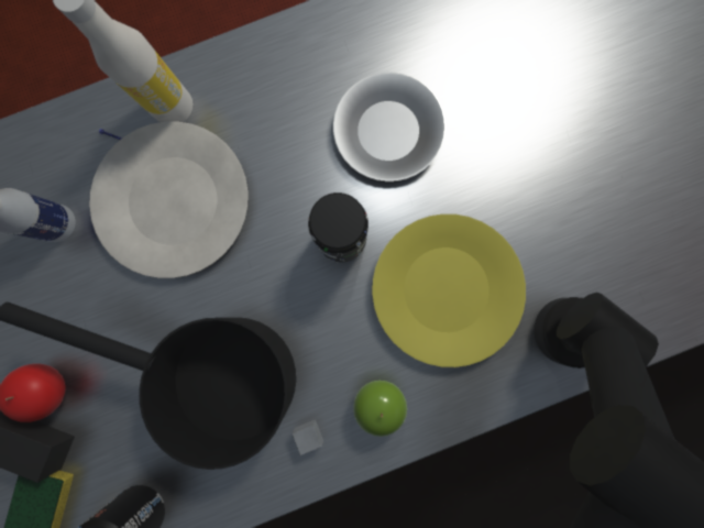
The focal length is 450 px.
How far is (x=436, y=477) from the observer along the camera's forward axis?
46.93 inches

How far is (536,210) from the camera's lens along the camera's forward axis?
627 mm

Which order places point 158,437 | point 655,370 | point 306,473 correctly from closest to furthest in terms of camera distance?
point 158,437
point 306,473
point 655,370

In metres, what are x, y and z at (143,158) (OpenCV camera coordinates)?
(-0.290, -0.146, 0.632)

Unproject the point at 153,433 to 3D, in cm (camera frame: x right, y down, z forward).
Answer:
(-22.5, 19.3, 51.6)

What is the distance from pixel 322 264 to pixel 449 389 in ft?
0.785

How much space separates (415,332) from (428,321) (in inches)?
0.95

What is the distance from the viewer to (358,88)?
2.053ft

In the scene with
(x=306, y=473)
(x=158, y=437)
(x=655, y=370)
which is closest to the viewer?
(x=158, y=437)

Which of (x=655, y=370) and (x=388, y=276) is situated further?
(x=655, y=370)

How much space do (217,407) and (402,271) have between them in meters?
0.307

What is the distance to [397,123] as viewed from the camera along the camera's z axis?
636 mm

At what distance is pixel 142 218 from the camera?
2.063 feet

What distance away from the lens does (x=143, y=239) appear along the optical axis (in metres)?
0.625

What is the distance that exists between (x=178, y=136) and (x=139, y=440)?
0.415 meters

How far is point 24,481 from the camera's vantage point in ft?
1.898

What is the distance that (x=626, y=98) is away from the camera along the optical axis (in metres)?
0.639

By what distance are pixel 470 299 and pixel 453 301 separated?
0.074 feet

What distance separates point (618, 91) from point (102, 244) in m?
0.744

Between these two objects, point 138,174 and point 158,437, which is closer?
point 158,437

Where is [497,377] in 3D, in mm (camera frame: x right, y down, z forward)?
(195, 152, 608)

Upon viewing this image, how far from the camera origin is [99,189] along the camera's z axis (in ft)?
2.038

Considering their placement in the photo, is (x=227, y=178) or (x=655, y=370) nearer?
(x=227, y=178)
